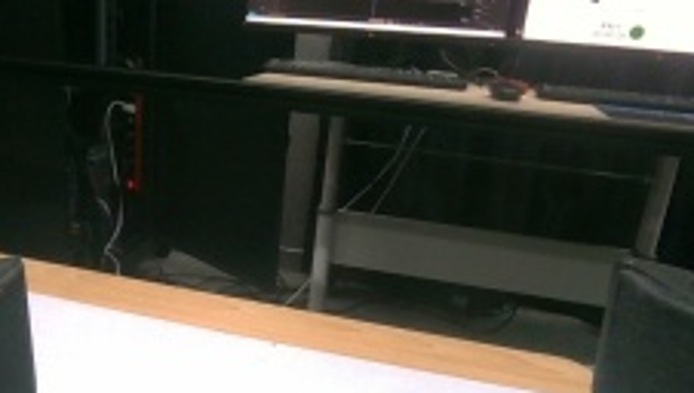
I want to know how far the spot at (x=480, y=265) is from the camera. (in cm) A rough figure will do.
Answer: 184 centimetres.
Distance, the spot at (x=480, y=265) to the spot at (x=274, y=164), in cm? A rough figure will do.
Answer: 68 centimetres.
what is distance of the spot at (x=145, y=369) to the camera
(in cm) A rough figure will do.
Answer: 36 centimetres.
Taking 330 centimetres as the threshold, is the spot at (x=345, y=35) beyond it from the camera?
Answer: No.
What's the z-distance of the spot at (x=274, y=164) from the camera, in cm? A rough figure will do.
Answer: 208 centimetres.
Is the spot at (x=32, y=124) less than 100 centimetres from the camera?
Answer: No.
